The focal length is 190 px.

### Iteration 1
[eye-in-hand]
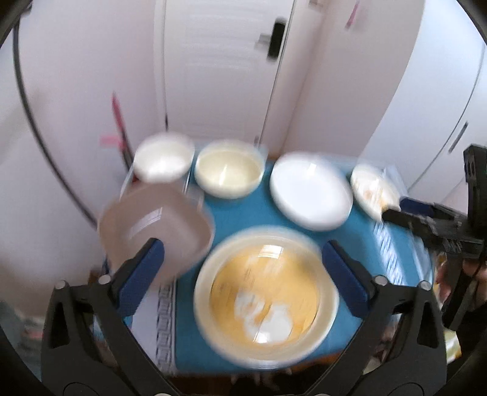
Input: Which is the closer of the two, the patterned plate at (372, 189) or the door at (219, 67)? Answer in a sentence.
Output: Looking at the patterned plate at (372, 189) and the door at (219, 67), the camera sits closer to the patterned plate.
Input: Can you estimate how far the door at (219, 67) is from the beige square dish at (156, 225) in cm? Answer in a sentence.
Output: distance from the beige square dish at (156, 225) to the door at (219, 67) is roughly 96.7 cm
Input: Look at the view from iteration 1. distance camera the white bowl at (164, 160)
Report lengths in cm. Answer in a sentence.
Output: The white bowl at (164, 160) appears at a camera distance of 35.1 cm.

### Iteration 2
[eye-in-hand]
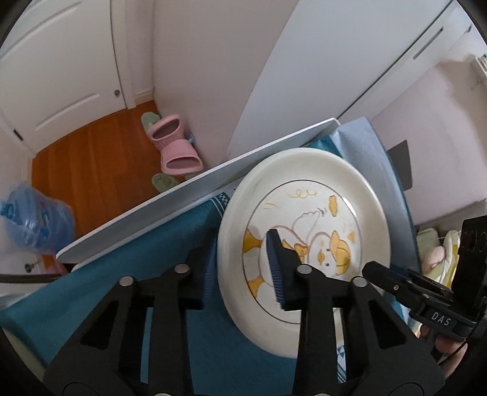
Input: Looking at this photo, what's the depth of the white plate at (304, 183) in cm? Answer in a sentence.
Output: In this image, the depth of the white plate at (304, 183) is roughly 14.3 cm.
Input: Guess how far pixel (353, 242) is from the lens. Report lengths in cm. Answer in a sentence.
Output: The camera depth at pixel (353, 242) is 14.7 cm.

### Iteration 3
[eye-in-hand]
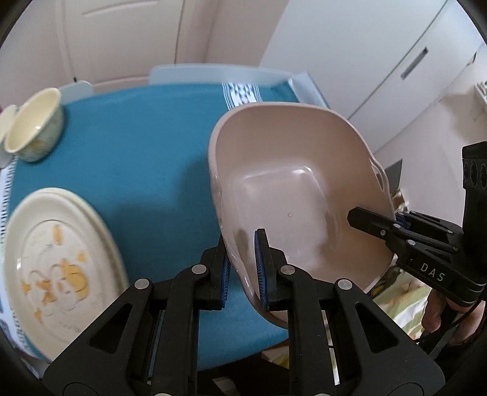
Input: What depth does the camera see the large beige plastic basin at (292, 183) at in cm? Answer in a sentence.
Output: The camera sees the large beige plastic basin at (292, 183) at a depth of 18.2 cm.
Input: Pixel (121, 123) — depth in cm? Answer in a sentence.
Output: Relative to the camera, pixel (121, 123) sits at a depth of 19.3 cm.
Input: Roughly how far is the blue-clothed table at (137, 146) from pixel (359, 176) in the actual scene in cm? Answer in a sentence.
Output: The distance separating the blue-clothed table at (137, 146) and pixel (359, 176) is roughly 24.1 cm.
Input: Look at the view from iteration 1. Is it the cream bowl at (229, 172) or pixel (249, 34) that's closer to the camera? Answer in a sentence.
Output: Comparing the cream bowl at (229, 172) with pixel (249, 34), the nearer to the camera is the cream bowl at (229, 172).
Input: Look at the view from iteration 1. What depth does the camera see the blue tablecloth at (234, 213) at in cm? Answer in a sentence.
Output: The camera sees the blue tablecloth at (234, 213) at a depth of 31.3 cm.

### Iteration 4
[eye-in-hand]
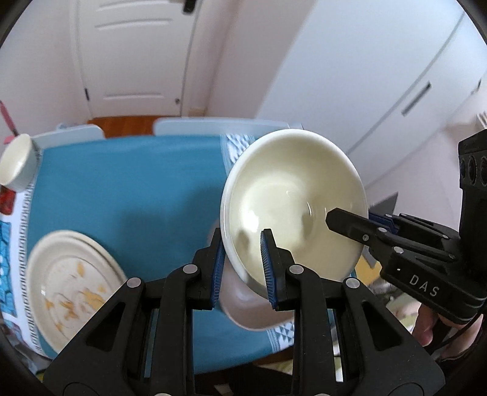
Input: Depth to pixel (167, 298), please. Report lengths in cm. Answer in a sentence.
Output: From the viewpoint of this photo, pixel (167, 298) is 5.7 cm away.
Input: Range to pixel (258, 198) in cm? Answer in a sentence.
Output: Relative to the camera, pixel (258, 198) sits at a depth of 14.9 cm.
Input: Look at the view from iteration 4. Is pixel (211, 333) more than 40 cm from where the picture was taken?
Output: no
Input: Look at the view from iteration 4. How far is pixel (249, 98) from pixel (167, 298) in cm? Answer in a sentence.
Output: Pixel (167, 298) lies at a distance from pixel (249, 98) of about 53.0 cm.
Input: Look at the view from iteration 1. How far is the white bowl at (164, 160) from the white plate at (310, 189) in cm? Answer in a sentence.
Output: Measured in 3D, the distance from the white bowl at (164, 160) to the white plate at (310, 189) is 29.6 cm.
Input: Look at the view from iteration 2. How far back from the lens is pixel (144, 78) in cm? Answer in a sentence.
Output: Seen from the camera, pixel (144, 78) lies at a depth of 69.7 cm.
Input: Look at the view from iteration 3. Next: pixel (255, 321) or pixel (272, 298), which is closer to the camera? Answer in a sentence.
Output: Measured from the camera, the closer of pixel (255, 321) and pixel (272, 298) is pixel (272, 298).
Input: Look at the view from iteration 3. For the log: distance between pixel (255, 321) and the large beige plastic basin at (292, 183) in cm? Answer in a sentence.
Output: The direct distance between pixel (255, 321) and the large beige plastic basin at (292, 183) works out to 14.7 cm.
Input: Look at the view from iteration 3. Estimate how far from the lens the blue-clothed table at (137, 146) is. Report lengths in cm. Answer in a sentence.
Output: From where the picture was taken, the blue-clothed table at (137, 146) is about 19.1 cm away.
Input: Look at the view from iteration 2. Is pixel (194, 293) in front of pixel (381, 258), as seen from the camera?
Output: yes
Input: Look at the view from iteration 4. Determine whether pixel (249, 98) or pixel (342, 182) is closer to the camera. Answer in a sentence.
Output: In the depth comparison of pixel (249, 98) and pixel (342, 182), the closer one is pixel (342, 182).
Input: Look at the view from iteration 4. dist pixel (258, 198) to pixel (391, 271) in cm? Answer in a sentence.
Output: Pixel (391, 271) lies at a distance from pixel (258, 198) of about 11.8 cm.
